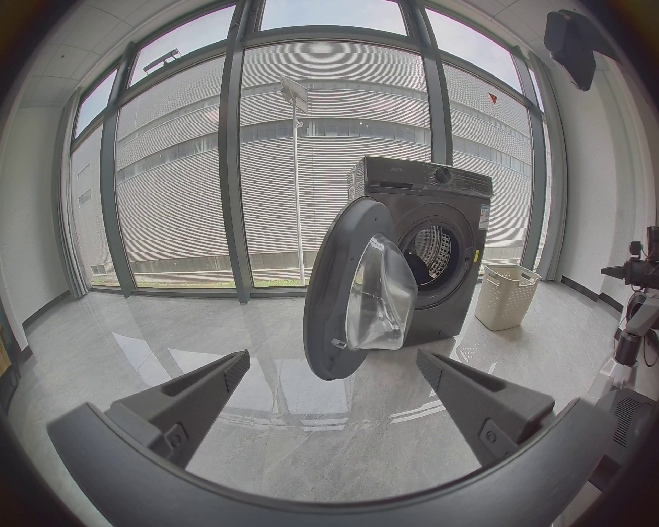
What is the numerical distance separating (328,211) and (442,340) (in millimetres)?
1071

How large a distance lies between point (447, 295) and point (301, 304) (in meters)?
0.92

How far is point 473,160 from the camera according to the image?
102.5cm

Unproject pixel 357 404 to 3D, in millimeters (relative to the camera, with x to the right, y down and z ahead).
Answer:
(109, 527, 556)

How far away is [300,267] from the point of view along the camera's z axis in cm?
135.5

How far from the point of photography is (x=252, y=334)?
3.064 ft

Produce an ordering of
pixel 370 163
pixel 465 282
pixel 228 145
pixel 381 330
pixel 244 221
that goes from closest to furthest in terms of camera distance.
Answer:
pixel 381 330, pixel 370 163, pixel 465 282, pixel 228 145, pixel 244 221

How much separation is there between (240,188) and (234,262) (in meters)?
0.52

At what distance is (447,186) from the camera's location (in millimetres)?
545

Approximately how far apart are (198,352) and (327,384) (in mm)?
697

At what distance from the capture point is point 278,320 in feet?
3.50

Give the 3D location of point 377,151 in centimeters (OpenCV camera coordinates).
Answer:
(33.9, -77.9, 108.8)

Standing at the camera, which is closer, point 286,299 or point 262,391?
point 262,391

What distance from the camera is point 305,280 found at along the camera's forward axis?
1386mm

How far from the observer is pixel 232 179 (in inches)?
39.81

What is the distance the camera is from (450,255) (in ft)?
2.32

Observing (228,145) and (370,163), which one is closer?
(370,163)

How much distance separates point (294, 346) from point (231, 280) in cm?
85.4

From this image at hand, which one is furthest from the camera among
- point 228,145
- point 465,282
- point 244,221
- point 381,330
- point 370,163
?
point 244,221

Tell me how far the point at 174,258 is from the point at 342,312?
1.68 metres

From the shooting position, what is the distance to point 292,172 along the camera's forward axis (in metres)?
1.12

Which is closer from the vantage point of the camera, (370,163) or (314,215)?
(370,163)

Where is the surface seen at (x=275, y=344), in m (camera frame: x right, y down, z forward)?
(-0.278, 0.426, 0.863)
